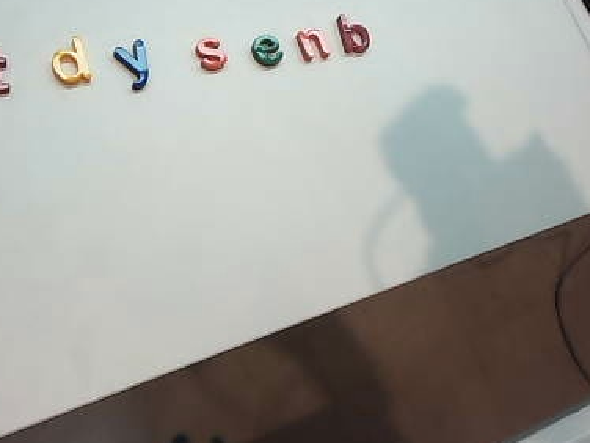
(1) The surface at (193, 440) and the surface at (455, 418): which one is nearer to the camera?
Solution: the surface at (193, 440)
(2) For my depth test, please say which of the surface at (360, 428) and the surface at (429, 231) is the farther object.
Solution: the surface at (360, 428)
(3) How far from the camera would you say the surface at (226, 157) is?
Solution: 489 mm
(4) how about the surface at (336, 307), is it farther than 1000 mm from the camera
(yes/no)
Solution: no
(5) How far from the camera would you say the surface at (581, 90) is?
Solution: 636 mm
